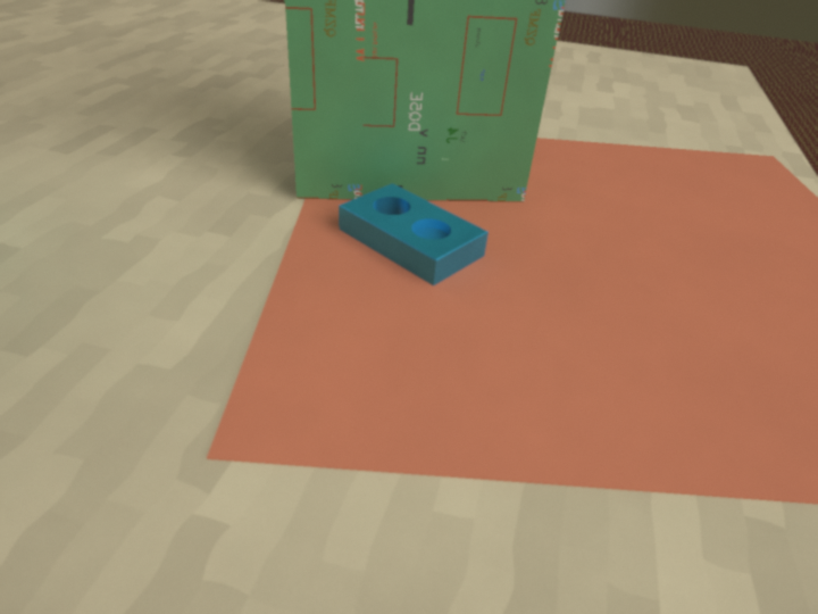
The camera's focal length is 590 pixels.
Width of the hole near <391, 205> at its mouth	0.018 m
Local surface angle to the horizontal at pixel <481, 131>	90°
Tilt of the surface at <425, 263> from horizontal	89°
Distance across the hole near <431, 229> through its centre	0.018 m
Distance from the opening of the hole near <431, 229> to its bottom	0.005 m
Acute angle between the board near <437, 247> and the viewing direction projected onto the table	49°
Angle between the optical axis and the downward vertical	52°
